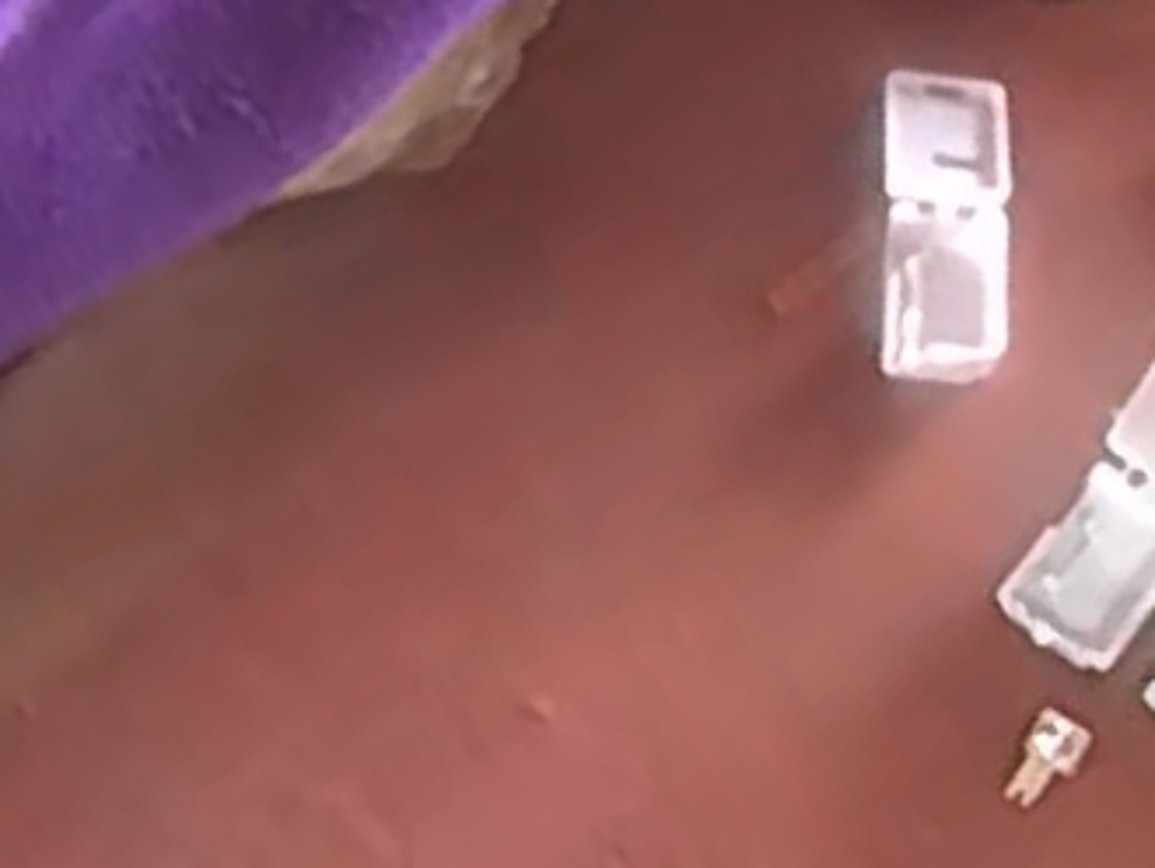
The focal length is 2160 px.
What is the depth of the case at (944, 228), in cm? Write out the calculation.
Opposite edges: (948, 75), (942, 385)
True size: about 4.9 cm
Size in the image = sqrt((948 - 942)^2 + (385 - 75)^2) = 310 px
Depth = focal length * true size / size in the image = 2160 * 4.9 / 310 = 34.1 cm
